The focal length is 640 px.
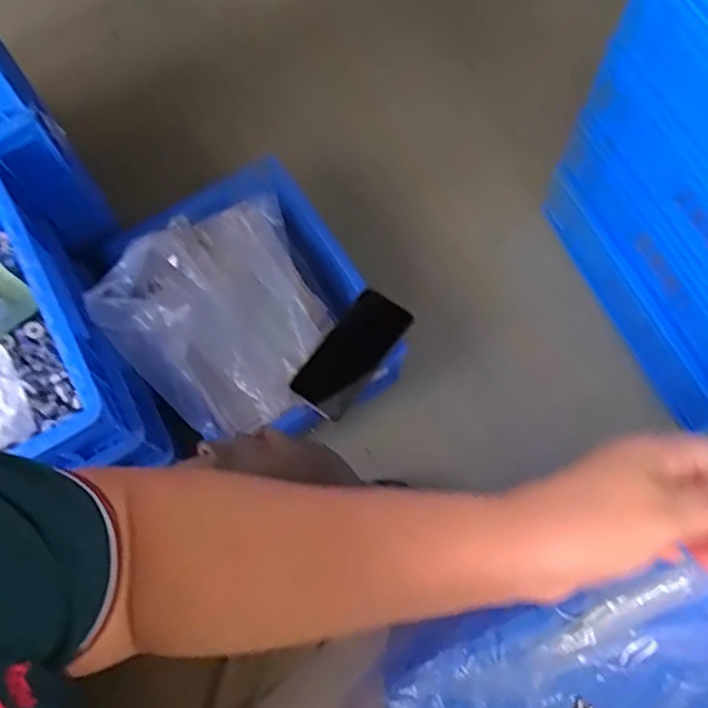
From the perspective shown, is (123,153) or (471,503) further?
(123,153)

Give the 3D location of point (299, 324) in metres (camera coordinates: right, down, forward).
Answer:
(-0.068, -0.036, 0.789)

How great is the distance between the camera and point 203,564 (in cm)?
30.0

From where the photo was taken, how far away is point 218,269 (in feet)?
2.65

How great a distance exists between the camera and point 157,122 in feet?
4.06

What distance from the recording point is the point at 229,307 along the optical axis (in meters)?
0.79

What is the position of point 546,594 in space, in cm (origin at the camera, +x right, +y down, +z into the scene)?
(8.9, 11.2, 29.8)

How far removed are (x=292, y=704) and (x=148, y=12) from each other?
108.8 centimetres

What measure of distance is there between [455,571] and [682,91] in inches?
21.57

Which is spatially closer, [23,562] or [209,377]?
[23,562]

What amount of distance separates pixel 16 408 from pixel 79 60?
76.6 cm

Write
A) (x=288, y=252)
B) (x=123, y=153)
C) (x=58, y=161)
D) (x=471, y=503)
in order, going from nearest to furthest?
(x=471, y=503), (x=58, y=161), (x=288, y=252), (x=123, y=153)

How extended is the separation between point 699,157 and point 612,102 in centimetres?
12.1

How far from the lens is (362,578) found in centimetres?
30.1

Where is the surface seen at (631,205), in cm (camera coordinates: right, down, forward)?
(32.4, -17.3, 74.9)

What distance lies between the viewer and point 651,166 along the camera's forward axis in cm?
69.3

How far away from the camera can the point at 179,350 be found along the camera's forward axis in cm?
68.1

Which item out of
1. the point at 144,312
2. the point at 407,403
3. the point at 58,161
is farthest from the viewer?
the point at 407,403

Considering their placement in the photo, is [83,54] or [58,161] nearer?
[58,161]

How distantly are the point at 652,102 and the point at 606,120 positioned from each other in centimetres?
6.7

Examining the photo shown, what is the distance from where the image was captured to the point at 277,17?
1.28 m

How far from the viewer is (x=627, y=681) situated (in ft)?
1.87

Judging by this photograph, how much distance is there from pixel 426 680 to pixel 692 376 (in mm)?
509
